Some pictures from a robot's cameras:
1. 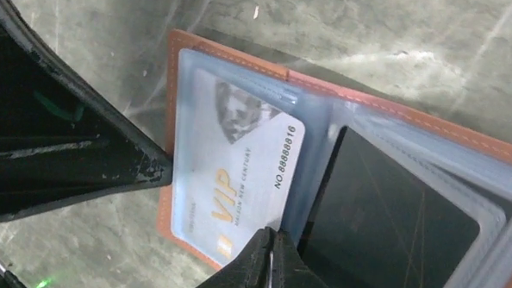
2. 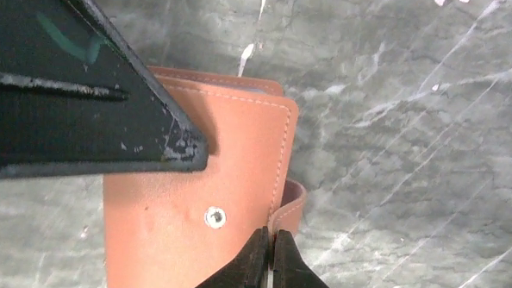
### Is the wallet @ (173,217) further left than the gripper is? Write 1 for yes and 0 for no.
1

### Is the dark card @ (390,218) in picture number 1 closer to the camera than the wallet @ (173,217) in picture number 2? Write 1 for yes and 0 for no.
1

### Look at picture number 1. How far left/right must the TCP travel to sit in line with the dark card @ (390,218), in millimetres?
right: 40

